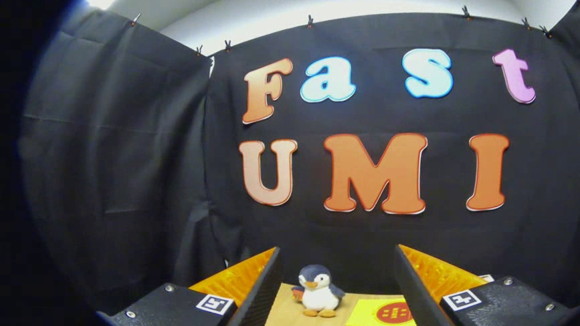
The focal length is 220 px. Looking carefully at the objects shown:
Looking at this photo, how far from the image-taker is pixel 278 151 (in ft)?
3.173

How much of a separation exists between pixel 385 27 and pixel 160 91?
48.76 inches

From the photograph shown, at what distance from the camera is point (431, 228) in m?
0.605

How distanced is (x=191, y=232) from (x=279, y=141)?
2.471ft

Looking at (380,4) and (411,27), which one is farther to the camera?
(380,4)

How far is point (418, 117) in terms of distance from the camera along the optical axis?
25.77 inches

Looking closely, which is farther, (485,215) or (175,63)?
(175,63)

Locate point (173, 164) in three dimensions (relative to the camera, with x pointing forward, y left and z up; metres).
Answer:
(1.093, 0.648, -0.012)

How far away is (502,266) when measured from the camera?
42.1 centimetres

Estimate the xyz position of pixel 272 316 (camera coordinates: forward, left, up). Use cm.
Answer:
(55.7, 9.6, -57.5)

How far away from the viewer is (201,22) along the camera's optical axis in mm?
1729

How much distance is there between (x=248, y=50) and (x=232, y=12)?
1078 millimetres

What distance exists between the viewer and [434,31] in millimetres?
625

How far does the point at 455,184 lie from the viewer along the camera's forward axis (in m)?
0.575

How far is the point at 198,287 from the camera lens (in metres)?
0.092

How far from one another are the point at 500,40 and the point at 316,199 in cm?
117.2

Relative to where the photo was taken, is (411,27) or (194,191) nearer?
(411,27)
